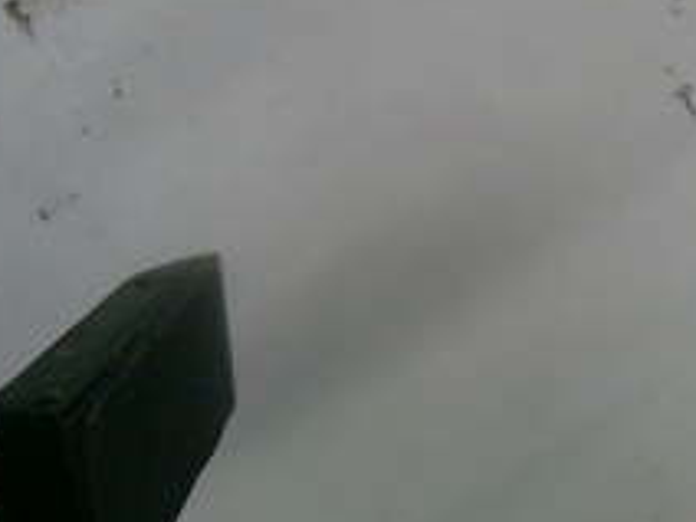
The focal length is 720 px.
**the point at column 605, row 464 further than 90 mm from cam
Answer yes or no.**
Yes

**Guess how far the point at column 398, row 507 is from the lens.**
The image puts the point at column 398, row 507 at a depth of 174 mm.

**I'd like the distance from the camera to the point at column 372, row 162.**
In camera coordinates, the point at column 372, row 162 has a depth of 158 mm.

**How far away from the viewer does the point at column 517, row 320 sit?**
Looking through the camera, the point at column 517, row 320 is about 163 mm away.

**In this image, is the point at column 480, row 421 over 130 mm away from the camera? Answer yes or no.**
Yes

